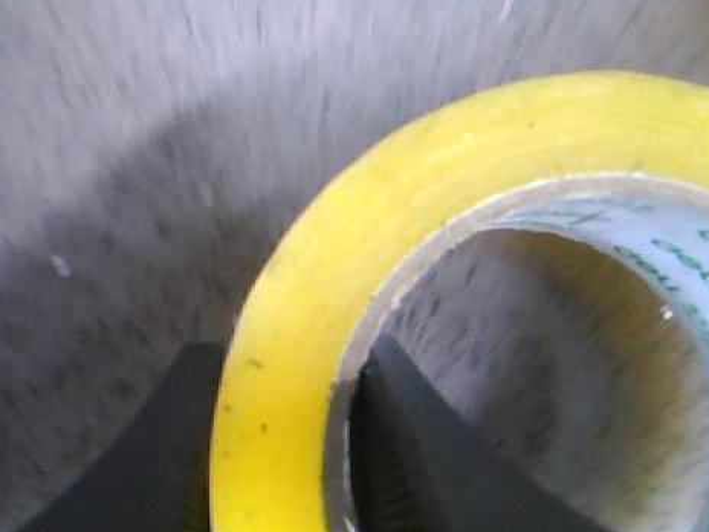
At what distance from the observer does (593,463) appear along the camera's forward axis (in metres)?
0.177

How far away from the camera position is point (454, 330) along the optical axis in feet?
0.597

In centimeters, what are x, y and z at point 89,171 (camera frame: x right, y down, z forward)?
(-6.5, -2.3, 17.8)

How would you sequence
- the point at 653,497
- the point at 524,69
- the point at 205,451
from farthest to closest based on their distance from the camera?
the point at 524,69 → the point at 653,497 → the point at 205,451

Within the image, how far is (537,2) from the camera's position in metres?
0.187

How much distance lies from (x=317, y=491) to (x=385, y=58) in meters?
0.121

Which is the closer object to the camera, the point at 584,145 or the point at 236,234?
the point at 584,145

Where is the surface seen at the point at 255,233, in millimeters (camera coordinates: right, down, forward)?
(-24, -8, 180)

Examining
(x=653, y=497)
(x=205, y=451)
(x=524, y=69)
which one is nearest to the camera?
(x=205, y=451)

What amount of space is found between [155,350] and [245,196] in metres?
0.042

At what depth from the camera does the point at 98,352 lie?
176 millimetres

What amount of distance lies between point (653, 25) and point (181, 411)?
0.518 ft

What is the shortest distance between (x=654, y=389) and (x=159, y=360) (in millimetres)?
112

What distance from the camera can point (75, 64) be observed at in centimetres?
17.9

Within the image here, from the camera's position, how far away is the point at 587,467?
178mm

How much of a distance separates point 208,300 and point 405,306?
47mm

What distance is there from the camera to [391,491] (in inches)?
3.39

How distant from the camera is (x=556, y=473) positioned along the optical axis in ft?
0.588

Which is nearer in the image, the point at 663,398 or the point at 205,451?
the point at 205,451

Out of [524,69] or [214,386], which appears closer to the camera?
[214,386]

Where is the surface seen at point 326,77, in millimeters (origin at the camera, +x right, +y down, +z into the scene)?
(-7, -47, 183)

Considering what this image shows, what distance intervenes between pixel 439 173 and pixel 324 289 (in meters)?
0.021

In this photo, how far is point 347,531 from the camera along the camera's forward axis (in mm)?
94
